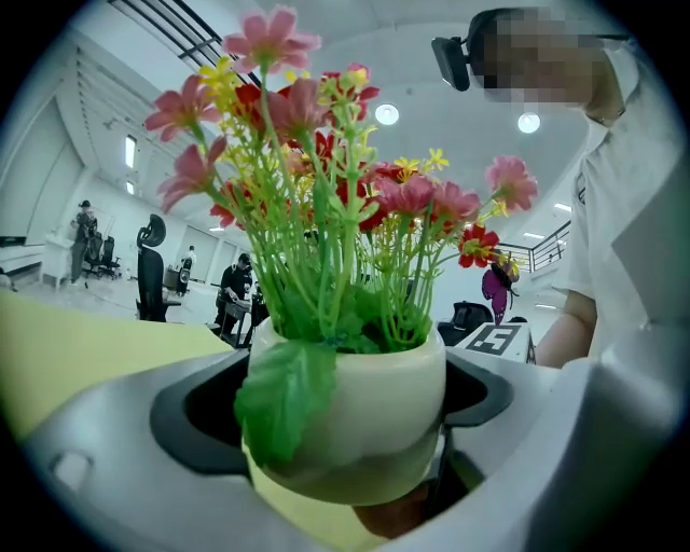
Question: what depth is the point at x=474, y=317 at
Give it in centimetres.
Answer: About 86.3 cm

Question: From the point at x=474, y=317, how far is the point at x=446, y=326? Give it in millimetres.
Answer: About 232 mm

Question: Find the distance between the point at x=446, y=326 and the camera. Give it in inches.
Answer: About 41.4 in

